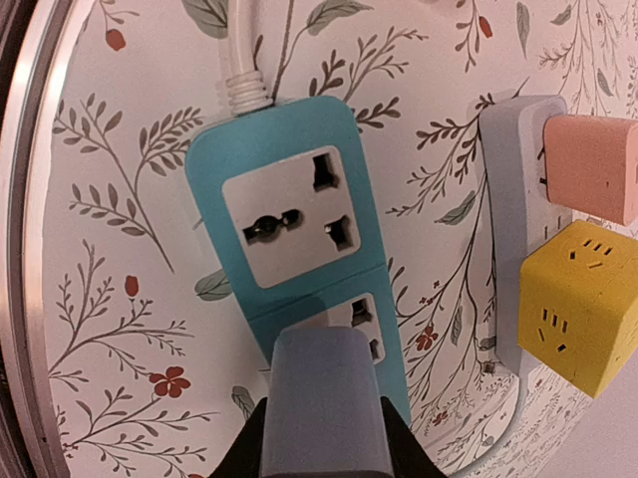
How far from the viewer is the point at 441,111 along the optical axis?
5.26 inches

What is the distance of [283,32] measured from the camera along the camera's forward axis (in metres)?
0.103

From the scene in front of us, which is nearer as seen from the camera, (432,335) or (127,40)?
(127,40)

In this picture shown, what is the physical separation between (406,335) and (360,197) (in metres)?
0.098

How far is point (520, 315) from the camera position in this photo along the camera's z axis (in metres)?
0.151

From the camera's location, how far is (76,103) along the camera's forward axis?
8.6 centimetres

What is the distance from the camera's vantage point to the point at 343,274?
10.5 centimetres

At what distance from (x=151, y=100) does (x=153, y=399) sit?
4.94 inches

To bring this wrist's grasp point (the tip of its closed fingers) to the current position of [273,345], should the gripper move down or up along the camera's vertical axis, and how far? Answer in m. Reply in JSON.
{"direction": "up", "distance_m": 0.018}

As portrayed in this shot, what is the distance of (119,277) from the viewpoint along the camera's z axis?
0.360ft

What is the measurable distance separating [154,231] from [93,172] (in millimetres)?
30

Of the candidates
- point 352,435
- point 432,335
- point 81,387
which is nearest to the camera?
point 352,435

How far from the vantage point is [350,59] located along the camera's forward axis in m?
0.114

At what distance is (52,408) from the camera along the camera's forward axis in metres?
0.113

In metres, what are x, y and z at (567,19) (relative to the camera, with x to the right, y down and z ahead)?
(0.156, -0.138, 0.144)

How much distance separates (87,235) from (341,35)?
0.383 ft

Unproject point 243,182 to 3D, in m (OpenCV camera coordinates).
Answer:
(-0.020, -0.014, 0.086)

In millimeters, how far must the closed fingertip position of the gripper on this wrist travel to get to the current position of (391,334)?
42

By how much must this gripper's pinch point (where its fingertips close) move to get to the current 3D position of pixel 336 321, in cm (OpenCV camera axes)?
(0.4, -2.5, 1.6)

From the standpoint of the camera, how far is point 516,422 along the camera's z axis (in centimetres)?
20.2

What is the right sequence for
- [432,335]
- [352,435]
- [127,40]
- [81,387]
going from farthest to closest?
[432,335] > [81,387] > [127,40] > [352,435]

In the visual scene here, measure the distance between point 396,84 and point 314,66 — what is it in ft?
0.113

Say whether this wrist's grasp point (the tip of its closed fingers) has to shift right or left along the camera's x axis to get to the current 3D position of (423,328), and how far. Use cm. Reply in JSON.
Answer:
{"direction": "right", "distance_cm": 5.3}

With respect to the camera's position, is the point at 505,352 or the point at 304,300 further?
the point at 505,352

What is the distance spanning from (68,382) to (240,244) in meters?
0.112

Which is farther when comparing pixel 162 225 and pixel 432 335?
pixel 432 335

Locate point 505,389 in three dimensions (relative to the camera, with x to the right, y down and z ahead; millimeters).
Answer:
(156, 128, 237)
